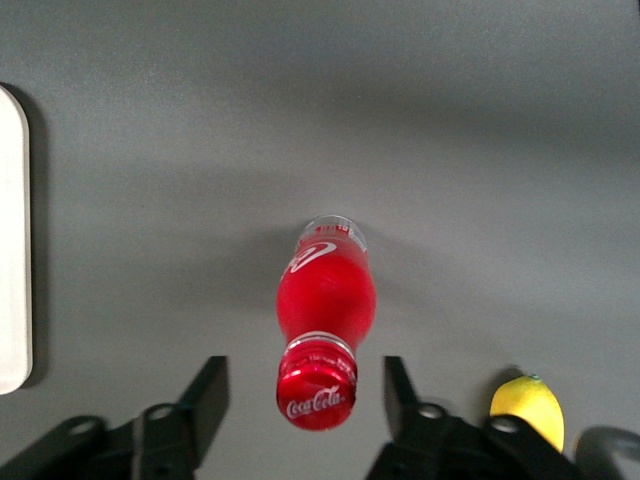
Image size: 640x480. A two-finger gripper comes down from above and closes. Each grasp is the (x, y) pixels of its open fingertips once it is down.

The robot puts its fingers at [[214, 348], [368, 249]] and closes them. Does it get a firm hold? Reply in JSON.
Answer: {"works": false, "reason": "slips"}

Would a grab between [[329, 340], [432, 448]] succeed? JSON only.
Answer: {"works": false, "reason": "finger_hits_object"}

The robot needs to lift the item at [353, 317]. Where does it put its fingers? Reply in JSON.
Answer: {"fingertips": [[258, 321], [386, 332]]}

